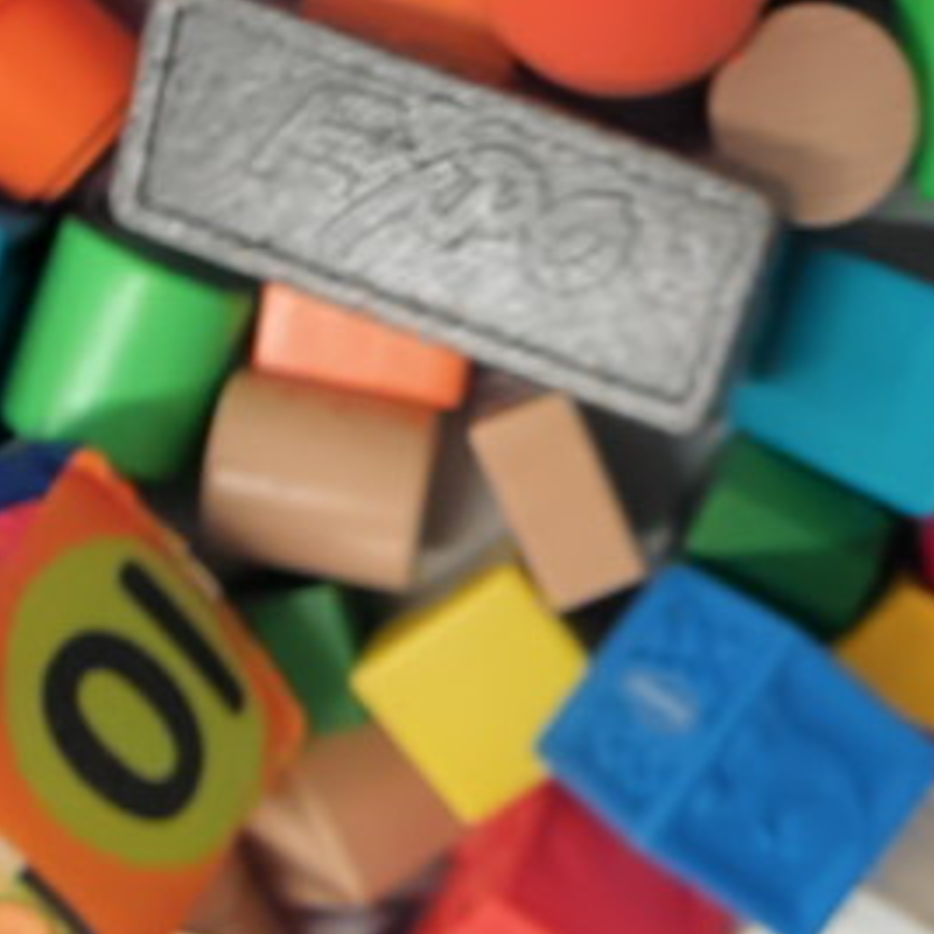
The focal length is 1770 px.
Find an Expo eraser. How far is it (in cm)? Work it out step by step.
Location: (442, 201)
Opposite edges: (137, 93), (749, 324)
Apparent size = √((749 - 137)² + (324 - 93)²) = 654 px
Real size ≈ 12.8 cm
Depth = focal length × real size / apparent size = 1770 × 12.8 / 654 = 34.6 cm
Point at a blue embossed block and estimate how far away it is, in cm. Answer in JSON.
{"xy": [739, 750], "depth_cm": 35.4}
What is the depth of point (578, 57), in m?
0.333
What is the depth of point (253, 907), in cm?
43.4
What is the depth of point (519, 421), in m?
0.375
